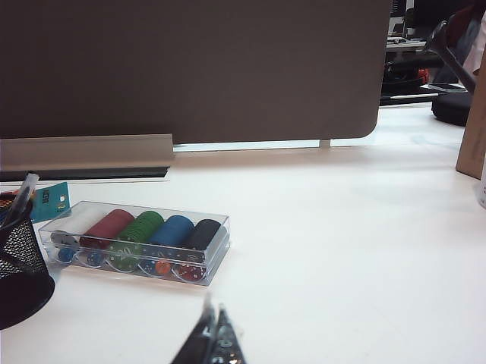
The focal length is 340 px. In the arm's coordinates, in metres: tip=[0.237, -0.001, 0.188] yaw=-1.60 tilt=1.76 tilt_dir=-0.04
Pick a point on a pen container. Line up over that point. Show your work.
Pen container: at (20, 265)
Spot straight below the gripper: below the image
Error right in the image ≈ -0.207 m
Error up in the image ≈ 0.188 m
Image right, in the arm's axes = (cos(yaw), sin(yaw)) = (cos(-1.60), sin(-1.60)) = (-0.029, -1.000)
Image up, in the arm's axes = (-sin(yaw), cos(yaw)) = (1.000, -0.029)
Move = error right × image right + error up × image up = -0.207 × (-0.029, -1.000) + 0.188 × (1.000, -0.029) = (0.194, 0.202) m
Target = tip + move = (0.237, -0.001) + (0.194, 0.202) = (0.431, 0.201) m
Length of the move = √(0.194² + 0.202²) = 0.280 m
Already lined up (within 0.02 m)? 0.280 ≥ 0.02, so no
